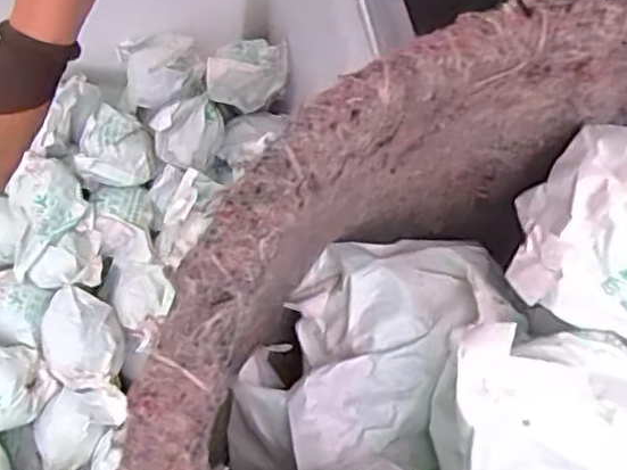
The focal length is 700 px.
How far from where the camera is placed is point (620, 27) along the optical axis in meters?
0.25

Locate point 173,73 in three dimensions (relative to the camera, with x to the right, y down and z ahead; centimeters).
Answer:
(-17.5, -20.0, 84.5)

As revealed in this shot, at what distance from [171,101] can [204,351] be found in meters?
0.72

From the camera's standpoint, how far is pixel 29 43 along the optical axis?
467mm

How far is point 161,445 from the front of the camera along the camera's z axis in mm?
171

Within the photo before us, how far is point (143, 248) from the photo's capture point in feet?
2.82

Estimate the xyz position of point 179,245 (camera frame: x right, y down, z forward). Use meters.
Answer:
(-0.167, 0.012, 0.856)

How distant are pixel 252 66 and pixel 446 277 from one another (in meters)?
0.56

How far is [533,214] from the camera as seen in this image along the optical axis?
30.4 cm

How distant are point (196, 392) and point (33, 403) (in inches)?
27.81

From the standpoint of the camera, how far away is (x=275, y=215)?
197mm

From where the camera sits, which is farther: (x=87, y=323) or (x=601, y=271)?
(x=87, y=323)

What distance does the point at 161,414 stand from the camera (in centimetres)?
17.3

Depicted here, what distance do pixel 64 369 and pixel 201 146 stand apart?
0.31m

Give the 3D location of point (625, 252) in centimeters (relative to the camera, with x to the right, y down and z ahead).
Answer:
(10.9, 0.5, 28.1)

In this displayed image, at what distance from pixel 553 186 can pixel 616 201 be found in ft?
0.09

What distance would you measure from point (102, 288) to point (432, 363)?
0.63 m

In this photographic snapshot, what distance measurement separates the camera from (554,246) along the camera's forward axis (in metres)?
0.28

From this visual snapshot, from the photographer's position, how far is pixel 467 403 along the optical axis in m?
0.26
